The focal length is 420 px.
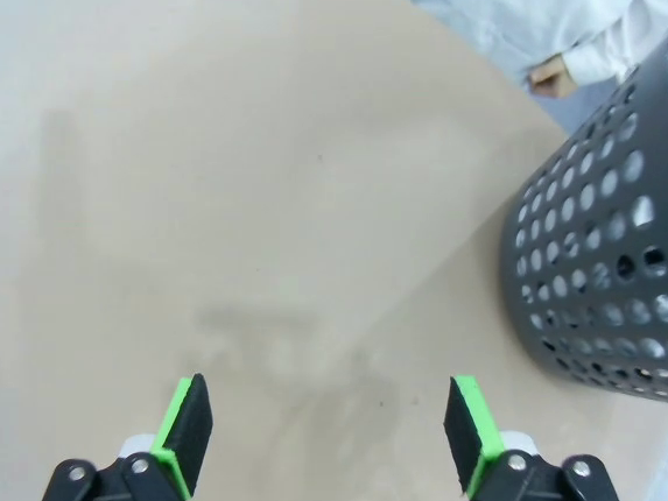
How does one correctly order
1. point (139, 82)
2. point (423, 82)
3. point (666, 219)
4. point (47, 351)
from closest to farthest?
point (666, 219)
point (47, 351)
point (139, 82)
point (423, 82)

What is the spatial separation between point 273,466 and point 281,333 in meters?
0.092

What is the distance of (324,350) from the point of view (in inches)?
11.02

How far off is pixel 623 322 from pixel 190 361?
0.856ft

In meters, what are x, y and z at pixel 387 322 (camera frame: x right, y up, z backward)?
(0.038, -0.050, -0.293)

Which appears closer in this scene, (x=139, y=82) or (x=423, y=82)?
(x=139, y=82)

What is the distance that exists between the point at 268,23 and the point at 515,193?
0.259 metres

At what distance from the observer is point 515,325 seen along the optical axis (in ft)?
0.988

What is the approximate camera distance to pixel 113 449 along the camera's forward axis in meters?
0.237

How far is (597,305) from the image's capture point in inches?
7.77

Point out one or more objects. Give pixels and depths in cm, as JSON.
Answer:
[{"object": "black perforated basket", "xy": [616, 270], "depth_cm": 17.8}]

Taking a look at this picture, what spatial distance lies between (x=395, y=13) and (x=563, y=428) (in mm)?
406

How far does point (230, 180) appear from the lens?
0.961ft

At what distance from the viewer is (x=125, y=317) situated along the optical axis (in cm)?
25.9

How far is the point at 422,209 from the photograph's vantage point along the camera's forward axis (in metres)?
0.316

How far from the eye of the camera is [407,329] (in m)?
0.294

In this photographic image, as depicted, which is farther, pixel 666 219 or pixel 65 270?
pixel 65 270

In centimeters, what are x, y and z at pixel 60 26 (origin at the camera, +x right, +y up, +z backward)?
(-25.3, 21.2, -29.3)
